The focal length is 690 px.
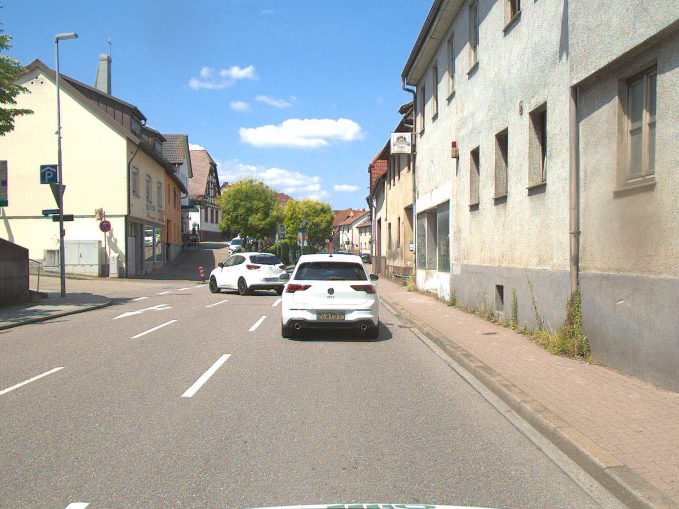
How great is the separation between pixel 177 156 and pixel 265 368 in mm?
58639

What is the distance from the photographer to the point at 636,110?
739cm

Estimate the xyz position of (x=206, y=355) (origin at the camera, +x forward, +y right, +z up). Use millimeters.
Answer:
(9891, -1920, -1388)

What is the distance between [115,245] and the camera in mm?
35843

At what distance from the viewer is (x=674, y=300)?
257 inches

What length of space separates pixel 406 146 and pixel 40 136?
21657 millimetres

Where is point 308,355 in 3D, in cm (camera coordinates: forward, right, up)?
(1001, -45, -141)

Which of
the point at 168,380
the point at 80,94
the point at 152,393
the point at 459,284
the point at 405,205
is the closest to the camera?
the point at 152,393

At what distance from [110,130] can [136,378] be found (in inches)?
1195

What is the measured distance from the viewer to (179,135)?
6812cm

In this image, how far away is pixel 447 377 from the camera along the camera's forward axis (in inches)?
327

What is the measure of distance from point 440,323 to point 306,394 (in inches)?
248

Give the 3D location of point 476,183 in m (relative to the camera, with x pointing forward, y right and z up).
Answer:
(15.61, 3.13, 1.55)

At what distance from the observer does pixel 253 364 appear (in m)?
9.20

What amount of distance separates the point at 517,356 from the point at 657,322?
7.48ft

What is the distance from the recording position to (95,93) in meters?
36.7

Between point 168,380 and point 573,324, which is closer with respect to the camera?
point 168,380

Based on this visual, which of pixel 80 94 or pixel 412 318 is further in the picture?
pixel 80 94

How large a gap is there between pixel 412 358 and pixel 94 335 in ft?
20.4

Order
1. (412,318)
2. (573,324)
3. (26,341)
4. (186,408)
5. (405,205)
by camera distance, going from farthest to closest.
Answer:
(405,205) > (412,318) > (26,341) > (573,324) > (186,408)

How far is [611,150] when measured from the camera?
795 centimetres

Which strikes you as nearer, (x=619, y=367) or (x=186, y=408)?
(x=186, y=408)

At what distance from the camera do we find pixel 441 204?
19.1 m
